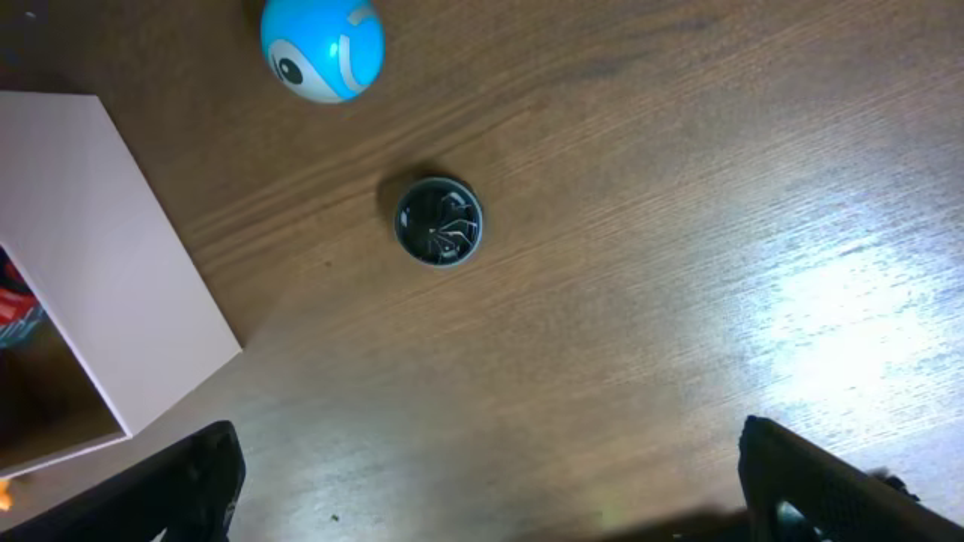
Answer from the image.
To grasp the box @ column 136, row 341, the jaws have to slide left.
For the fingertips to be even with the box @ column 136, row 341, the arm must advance 6 inches.
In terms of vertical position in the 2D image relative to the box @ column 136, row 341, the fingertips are further down.
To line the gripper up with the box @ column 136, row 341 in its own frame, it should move 7 inches left and 3 inches down.
